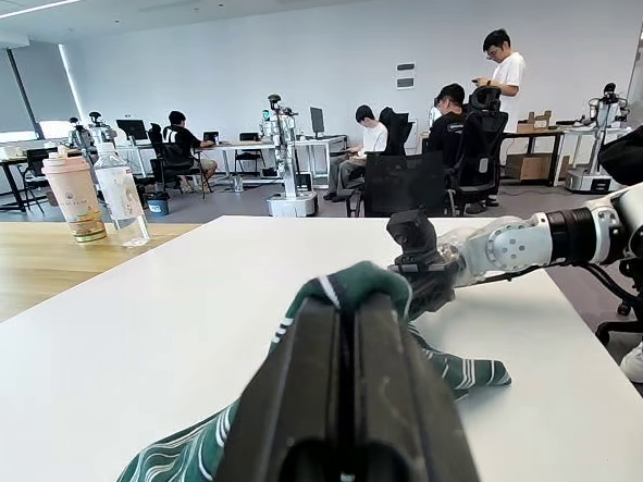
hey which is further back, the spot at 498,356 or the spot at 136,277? the spot at 136,277
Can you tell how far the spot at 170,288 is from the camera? 0.48 metres
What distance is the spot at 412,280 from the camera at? 0.33 metres
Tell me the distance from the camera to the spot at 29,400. 0.29 metres
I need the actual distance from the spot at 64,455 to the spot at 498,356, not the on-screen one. 0.37 metres
